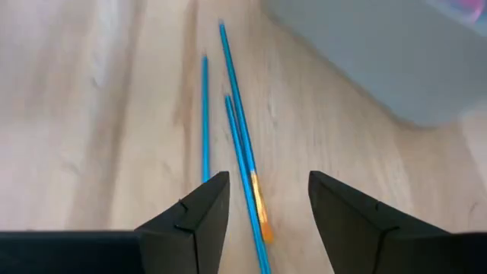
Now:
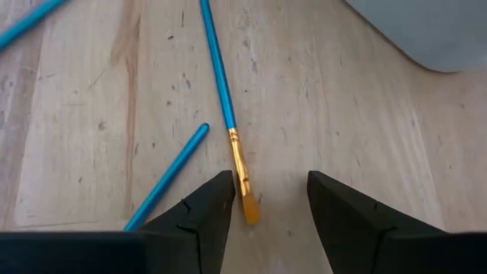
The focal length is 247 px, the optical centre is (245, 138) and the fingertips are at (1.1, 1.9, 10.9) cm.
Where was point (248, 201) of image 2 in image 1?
[265, 225]
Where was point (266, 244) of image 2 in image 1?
[283, 259]
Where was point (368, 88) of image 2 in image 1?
[362, 140]
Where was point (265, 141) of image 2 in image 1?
[281, 182]
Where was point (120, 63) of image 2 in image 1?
[179, 124]
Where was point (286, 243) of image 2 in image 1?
[299, 259]
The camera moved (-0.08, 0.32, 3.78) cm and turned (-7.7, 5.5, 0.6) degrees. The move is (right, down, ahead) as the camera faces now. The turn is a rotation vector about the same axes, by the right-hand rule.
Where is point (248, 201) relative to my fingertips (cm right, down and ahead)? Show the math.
Same point in image 1: (265, 225)
Lens distortion: small
Corrected for the turn = (265, 225) rotated by (7.7, -5.5, -0.6) degrees = (242, 189)
Parallax in y = 189 - 201 = -12 px
Pixels from centre = 189 - 138 = 51 px
Depth = (focal length · move down - pixels from centre · move ahead) / parallax = (247 · 0.32 - 51 · 3.78) / (-12) = (79.04 - 192.78) / (-12) = -113.74 / (-12) = 9.5 cm
Right of the camera = (x - centre x) · depth / focal length = (248 - 245) · 9.5 / 247 = 0.1 cm
Down from the camera = (y - centre y) · depth / focal length = (201 - 138) · 9.5 / 247 = 2.4 cm
Offset = (right, down, depth) - fingertips = (0.1, 2.4, 9.5) - (1.1, 1.9, 10.9) = (-1.0, 0.5, -1.4) cm
Between the fingers? yes
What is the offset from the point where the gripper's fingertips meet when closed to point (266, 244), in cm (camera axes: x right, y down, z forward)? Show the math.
Same point in image 1: (283, 259)
Lens distortion: small
Corrected for the turn = (283, 259) rotated by (7.7, -5.5, -0.6) degrees = (259, 219)
Parallax in y = 219 - 244 = -25 px
Pixels from centre = 219 - 138 = 81 px
Depth = (focal length · move down - pixels from centre · move ahead) / parallax = (247 · 0.32 - 81 · 3.78) / (-25) = (79.04 - 306.18) / (-25) = -227.14 / (-25) = 9.1 cm
Right of the camera = (x - centre x) · depth / focal length = (266 - 245) · 9.1 / 247 = 0.8 cm
Down from the camera = (y - centre y) · depth / focal length = (244 - 138) · 9.1 / 247 = 3.9 cm
Offset = (right, down, depth) - fingertips = (0.8, 3.9, 9.1) - (1.1, 1.9, 10.9) = (-0.3, 2.0, -1.8) cm
Between the fingers? maybe
